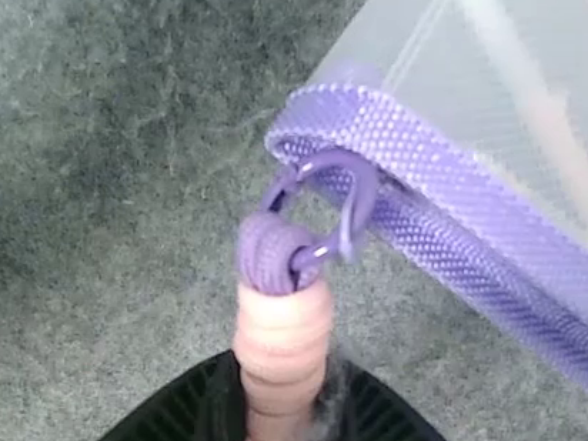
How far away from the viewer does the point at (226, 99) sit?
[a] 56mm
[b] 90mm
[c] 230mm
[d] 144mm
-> [c]
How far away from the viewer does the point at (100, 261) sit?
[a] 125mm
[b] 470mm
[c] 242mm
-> [c]
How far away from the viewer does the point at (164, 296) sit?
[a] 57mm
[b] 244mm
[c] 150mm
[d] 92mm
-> [b]
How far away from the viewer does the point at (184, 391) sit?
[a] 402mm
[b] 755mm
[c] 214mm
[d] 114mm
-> [d]
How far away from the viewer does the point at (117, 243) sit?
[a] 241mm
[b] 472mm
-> [a]
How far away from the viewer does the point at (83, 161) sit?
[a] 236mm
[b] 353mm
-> [a]
